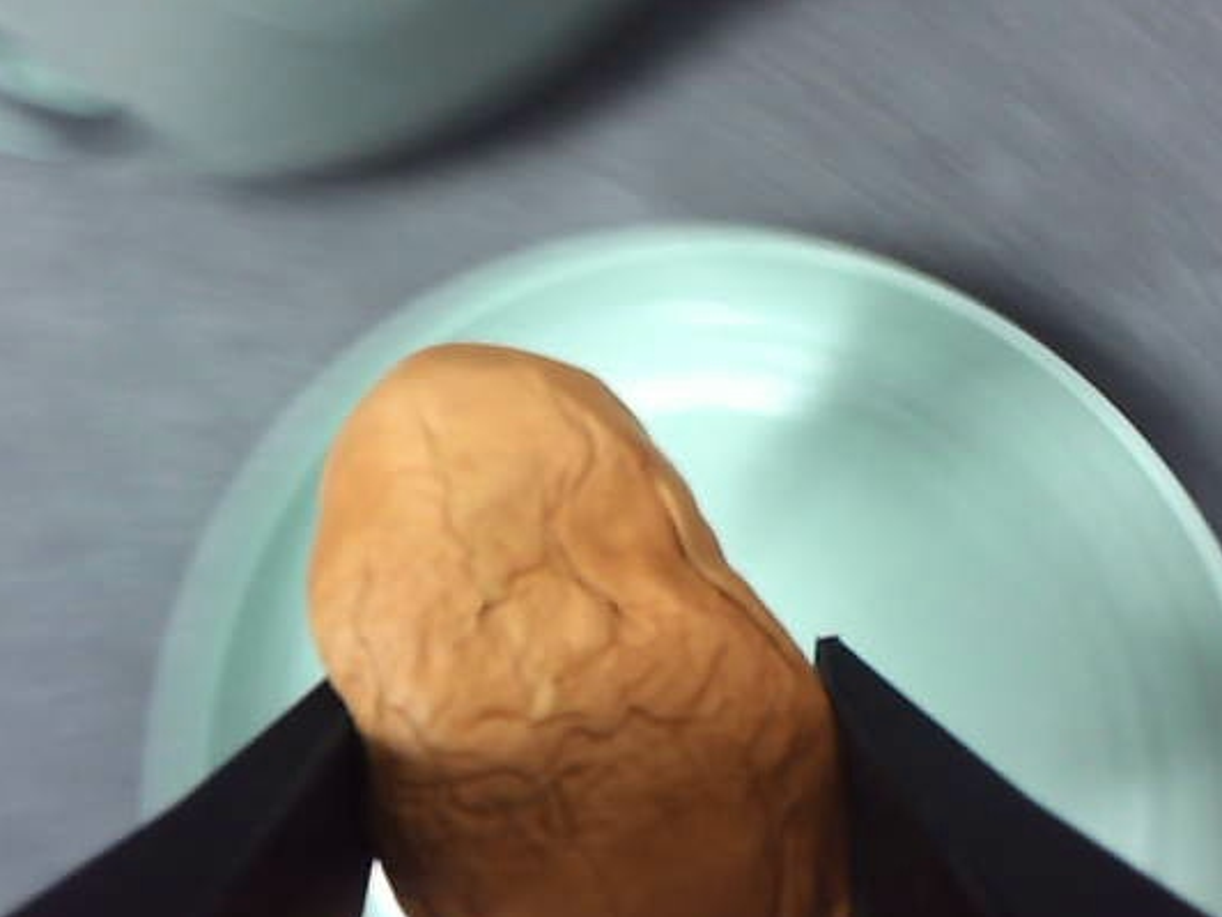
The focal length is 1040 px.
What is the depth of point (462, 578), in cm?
9.5
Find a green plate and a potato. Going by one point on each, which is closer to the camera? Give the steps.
Green plate: at (931, 497), depth ~ 19.5 cm
Potato: at (598, 731), depth ~ 9.1 cm
Comparison: 9.1 < 19.5
Closer to the camera: potato
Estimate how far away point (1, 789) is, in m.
0.261
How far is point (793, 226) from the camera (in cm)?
22.0
